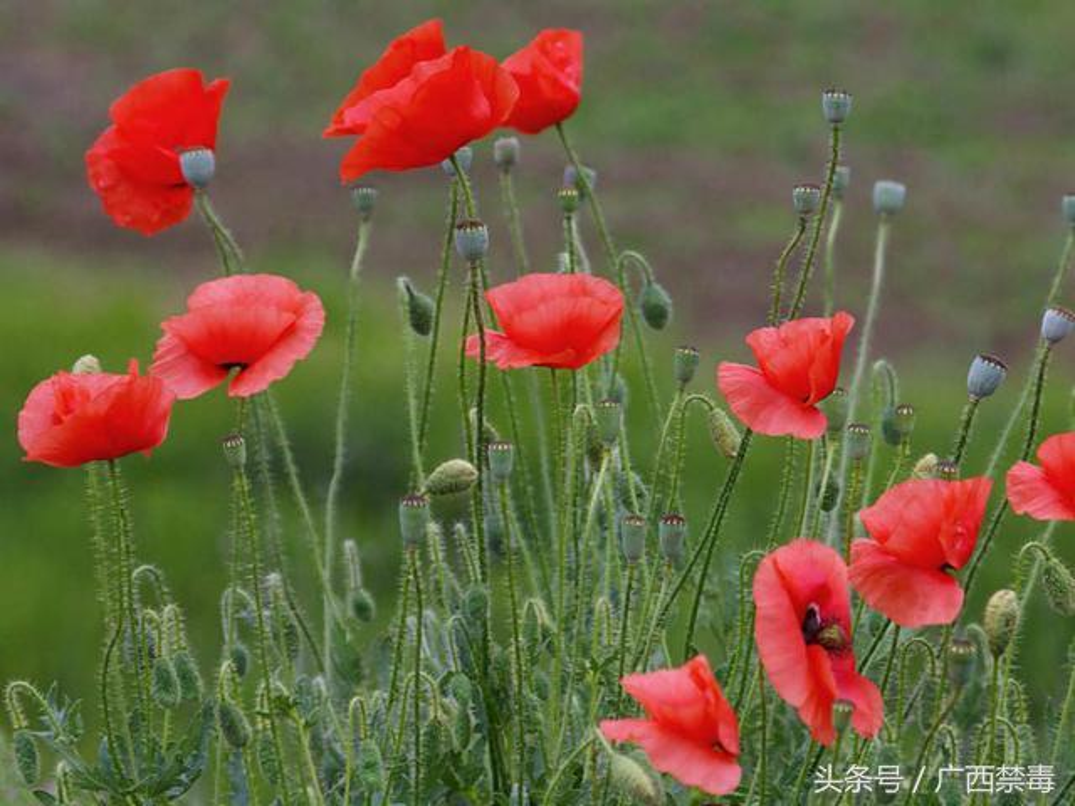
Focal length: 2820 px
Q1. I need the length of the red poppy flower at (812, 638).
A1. 2.8 inches

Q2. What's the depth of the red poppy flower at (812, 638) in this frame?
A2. 39.8 inches

